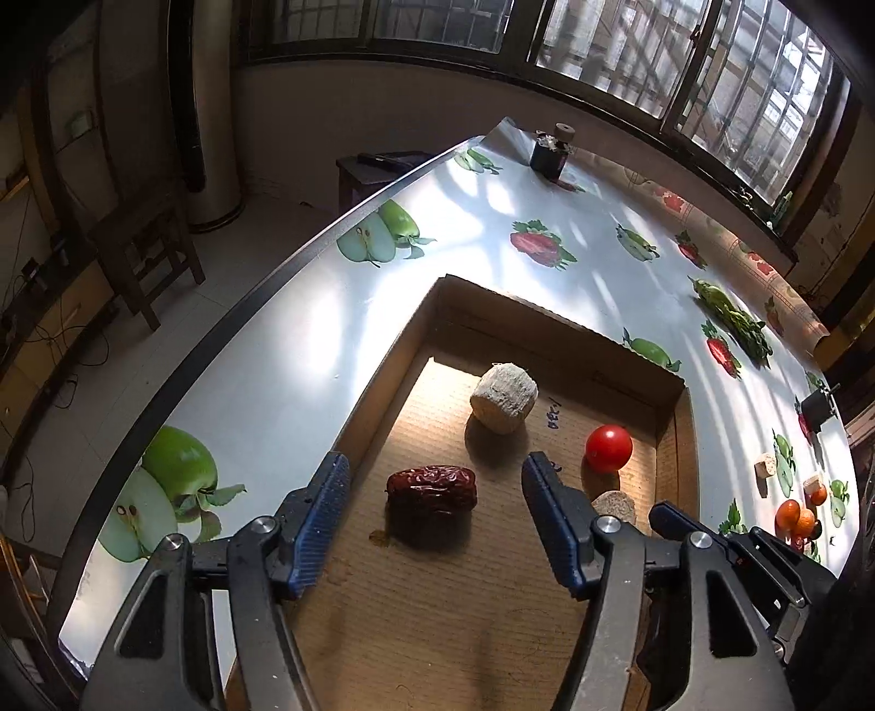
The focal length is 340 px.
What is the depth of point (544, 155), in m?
0.447
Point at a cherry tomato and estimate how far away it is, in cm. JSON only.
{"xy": [608, 445], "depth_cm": 17.5}
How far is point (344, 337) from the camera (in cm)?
21.4
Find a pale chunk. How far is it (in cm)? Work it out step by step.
Location: (506, 393)
Endpoints: (482, 423), (524, 371)
Size in the image = sqrt((524 - 482)^2 + (423 - 371)^2) = 67 px
Physical size: about 3.8 cm
Distance from the camera = focal length * physical size / size in the image = 340 * 3.8 / 67 = 19.3 cm
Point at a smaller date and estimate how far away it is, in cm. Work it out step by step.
Location: (444, 490)
Endpoints: (386, 490), (476, 490)
Size in the image = 476 - 386 = 90 px
Physical size: about 4.3 cm
Distance from the camera = focal length * physical size / size in the image = 340 * 4.3 / 90 = 16.2 cm
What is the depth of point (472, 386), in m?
0.213
